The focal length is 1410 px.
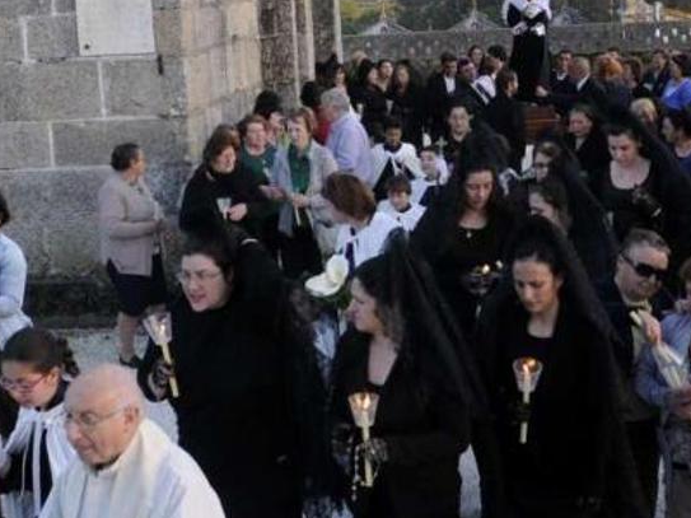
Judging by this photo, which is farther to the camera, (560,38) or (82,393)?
(560,38)

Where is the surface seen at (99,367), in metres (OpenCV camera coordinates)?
(-0.67, 0.29, 3.87)

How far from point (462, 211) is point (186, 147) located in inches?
153

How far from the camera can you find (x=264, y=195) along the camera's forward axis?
32.0 feet

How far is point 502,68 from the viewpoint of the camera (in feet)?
50.4

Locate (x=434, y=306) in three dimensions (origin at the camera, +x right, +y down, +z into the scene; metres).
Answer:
(0.31, 0.16, 4.90)

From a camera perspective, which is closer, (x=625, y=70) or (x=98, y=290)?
(x=98, y=290)

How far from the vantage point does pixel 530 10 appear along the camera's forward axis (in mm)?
17594

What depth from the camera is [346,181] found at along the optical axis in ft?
24.3

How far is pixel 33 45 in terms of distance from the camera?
1048 cm

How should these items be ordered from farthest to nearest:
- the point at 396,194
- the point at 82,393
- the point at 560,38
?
the point at 560,38, the point at 396,194, the point at 82,393

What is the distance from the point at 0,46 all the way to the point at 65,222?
1378mm

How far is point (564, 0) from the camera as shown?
38.1 meters

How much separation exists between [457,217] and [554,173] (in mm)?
605

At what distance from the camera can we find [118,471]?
146 inches

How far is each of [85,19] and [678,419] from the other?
21.3ft

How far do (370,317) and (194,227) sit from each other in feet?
2.66

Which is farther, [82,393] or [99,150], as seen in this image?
[99,150]

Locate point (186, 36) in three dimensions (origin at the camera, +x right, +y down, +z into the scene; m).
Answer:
(-1.17, -1.63, 10.42)

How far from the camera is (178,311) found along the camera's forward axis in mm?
5319

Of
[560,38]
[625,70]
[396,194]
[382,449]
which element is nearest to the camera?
[382,449]

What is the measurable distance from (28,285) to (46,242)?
36cm

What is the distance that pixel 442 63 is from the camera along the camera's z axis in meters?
17.5
